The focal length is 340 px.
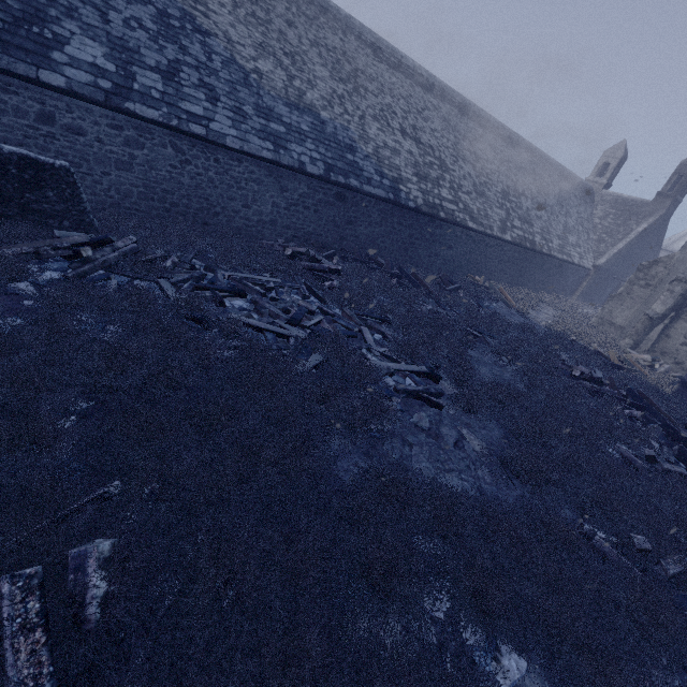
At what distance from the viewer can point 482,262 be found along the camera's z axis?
19.2 m

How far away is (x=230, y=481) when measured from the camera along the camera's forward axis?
349 centimetres

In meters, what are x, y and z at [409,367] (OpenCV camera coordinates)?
(1.43, 0.52, 7.42)

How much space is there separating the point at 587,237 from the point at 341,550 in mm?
32405

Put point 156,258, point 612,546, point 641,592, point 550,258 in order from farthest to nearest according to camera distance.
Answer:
point 550,258 → point 156,258 → point 612,546 → point 641,592

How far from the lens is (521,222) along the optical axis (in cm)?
2050

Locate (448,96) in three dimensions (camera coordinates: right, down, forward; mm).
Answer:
(5922, -14001, 19438)

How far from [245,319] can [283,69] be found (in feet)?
34.2

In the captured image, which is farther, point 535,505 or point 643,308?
point 643,308

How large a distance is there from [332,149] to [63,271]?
9.58 metres

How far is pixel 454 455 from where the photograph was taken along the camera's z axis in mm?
5566

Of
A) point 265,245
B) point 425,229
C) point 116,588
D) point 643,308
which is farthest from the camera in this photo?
point 643,308

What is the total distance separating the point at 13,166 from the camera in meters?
6.46

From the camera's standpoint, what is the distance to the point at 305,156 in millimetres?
11617

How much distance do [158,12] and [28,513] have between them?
13.0m

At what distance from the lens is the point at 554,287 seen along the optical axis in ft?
82.0

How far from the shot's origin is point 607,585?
13.1 feet

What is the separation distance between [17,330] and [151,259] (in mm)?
3585

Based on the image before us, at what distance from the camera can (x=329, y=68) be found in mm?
13547

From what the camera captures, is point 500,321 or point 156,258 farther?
point 500,321

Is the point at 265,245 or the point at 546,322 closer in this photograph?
the point at 265,245

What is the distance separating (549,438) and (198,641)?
21.2 ft

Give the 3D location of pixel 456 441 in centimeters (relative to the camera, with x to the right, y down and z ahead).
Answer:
(194, 168, 589)
